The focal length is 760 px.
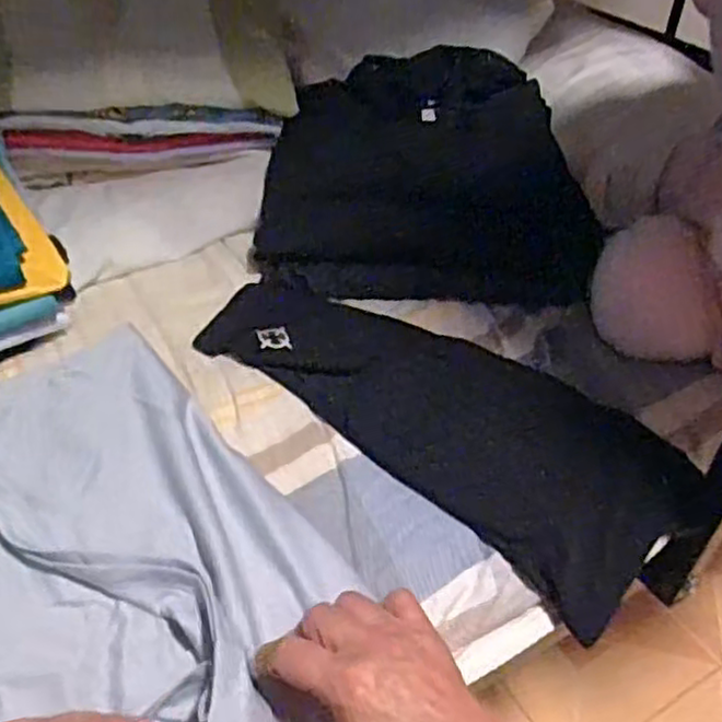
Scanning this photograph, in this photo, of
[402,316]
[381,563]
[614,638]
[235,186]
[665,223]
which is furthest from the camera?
[614,638]

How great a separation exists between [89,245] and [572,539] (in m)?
0.488

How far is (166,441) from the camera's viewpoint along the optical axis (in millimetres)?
530

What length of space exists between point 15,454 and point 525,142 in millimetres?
554

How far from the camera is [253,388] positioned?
594 mm

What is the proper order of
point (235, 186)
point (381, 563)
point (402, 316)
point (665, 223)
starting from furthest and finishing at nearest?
point (235, 186)
point (402, 316)
point (665, 223)
point (381, 563)

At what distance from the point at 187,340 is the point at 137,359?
0.055 m

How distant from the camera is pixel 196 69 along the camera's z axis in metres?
0.735

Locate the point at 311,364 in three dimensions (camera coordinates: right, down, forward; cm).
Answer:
(-4.0, 0.3, 61.4)

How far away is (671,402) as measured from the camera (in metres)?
0.589

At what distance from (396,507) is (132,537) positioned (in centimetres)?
17.5

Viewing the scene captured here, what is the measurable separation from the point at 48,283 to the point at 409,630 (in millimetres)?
382

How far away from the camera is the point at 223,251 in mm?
742

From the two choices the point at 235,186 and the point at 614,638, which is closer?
the point at 235,186

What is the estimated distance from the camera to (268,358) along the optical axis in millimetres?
621

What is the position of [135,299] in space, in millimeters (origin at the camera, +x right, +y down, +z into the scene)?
(-202, -55, 682)

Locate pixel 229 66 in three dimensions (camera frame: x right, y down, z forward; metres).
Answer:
(-0.129, -0.289, 0.746)

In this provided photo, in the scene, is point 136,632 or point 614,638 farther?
point 614,638

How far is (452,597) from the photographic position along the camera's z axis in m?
0.496

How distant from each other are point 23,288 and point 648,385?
488 millimetres

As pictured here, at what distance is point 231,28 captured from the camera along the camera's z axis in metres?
0.780

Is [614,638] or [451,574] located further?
[614,638]

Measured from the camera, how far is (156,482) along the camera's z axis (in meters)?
0.509
